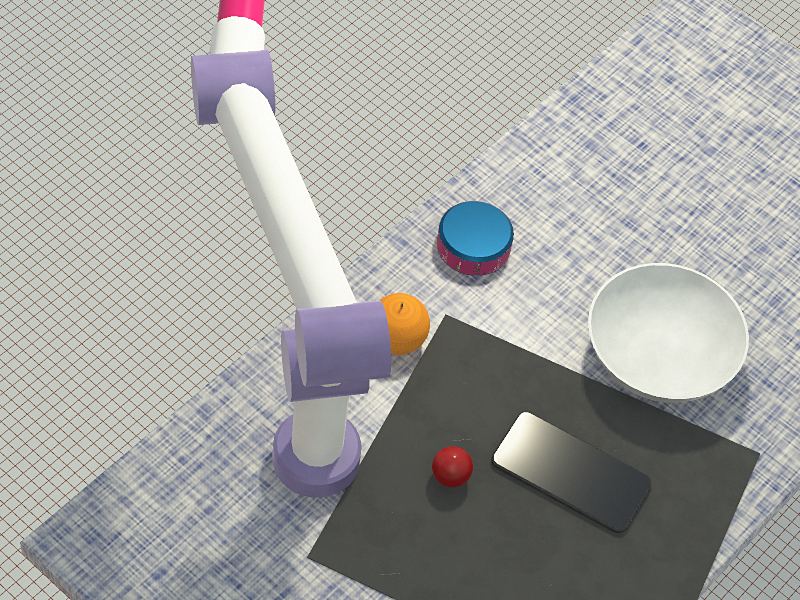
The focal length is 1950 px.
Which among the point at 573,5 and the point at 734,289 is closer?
the point at 734,289

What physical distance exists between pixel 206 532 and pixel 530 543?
1.095ft

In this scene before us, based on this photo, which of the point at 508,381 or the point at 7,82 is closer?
the point at 508,381

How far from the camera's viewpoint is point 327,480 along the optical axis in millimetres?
2002

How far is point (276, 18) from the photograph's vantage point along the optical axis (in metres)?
3.255

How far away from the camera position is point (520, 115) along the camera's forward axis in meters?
3.180

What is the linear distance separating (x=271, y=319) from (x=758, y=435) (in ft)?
3.280

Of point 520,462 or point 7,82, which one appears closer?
point 520,462

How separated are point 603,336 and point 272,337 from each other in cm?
36.3

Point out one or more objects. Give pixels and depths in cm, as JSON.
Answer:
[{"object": "bowl", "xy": [668, 332], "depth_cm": 217.6}, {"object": "can", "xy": [475, 238], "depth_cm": 218.9}]

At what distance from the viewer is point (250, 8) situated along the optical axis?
6.482 feet

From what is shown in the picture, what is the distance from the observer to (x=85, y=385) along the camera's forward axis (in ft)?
9.290

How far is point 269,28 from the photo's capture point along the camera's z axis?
3.241 m

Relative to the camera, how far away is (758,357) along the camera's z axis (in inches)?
85.51

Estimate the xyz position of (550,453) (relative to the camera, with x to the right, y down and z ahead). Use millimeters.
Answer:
(160, 163, 2070)

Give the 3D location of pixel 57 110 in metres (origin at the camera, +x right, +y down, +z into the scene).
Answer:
(-0.546, -0.302, 3.110)

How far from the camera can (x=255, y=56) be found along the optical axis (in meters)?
1.925

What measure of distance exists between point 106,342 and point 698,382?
106.1 centimetres
